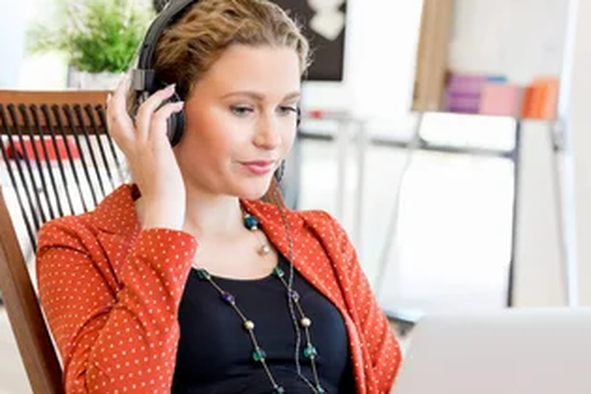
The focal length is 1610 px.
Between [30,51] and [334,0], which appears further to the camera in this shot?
[30,51]

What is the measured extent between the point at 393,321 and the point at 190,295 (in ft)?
14.1

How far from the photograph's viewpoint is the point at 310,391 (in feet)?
6.45

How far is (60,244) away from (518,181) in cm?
382

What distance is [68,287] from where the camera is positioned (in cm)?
191

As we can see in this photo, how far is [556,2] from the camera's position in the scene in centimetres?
441

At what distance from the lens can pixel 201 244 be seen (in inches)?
80.8

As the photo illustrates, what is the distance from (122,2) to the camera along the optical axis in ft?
15.8

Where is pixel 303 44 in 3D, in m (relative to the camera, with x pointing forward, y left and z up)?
(2.08, -0.01, 0.20)

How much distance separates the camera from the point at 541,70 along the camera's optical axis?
14.6 ft

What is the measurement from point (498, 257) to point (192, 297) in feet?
13.1

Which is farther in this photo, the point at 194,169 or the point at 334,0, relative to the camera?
the point at 334,0

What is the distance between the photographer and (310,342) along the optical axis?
6.56 feet

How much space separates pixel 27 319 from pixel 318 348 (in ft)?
1.26

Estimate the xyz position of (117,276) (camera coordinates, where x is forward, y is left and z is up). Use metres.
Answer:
(1.94, 0.22, -0.10)

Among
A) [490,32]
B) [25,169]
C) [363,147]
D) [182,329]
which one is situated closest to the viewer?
[182,329]

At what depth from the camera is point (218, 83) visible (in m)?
1.97

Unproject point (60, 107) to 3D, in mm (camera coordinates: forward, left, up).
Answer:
(2512, 367, 140)

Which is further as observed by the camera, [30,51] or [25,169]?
[30,51]

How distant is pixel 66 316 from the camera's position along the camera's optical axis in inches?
74.5

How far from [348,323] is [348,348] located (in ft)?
0.10

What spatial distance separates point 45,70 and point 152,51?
4396 mm

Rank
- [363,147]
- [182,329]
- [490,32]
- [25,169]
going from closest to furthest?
[182,329] < [25,169] < [490,32] < [363,147]
